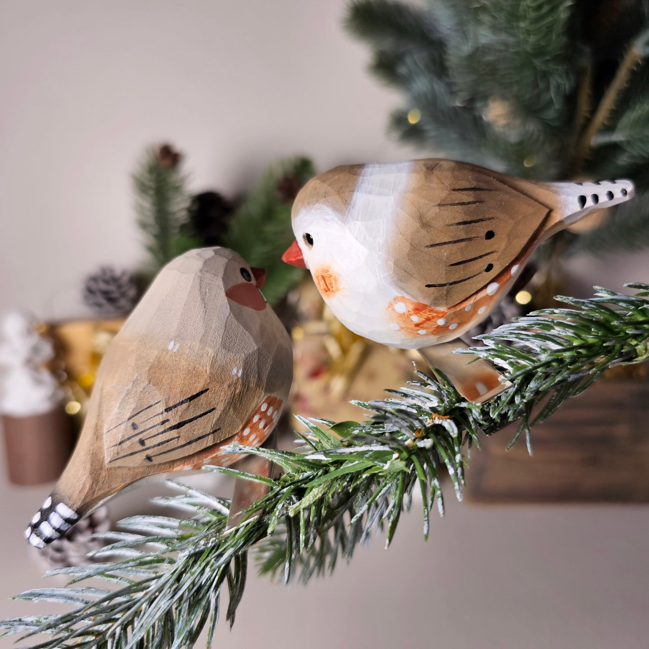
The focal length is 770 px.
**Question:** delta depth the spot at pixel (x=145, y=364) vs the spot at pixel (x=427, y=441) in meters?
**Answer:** 0.034

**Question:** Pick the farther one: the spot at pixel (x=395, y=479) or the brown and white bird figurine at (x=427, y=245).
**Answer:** brown and white bird figurine at (x=427, y=245)

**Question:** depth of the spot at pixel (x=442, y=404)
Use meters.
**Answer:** 0.172

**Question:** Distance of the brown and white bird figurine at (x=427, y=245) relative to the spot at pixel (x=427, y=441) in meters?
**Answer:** 0.053

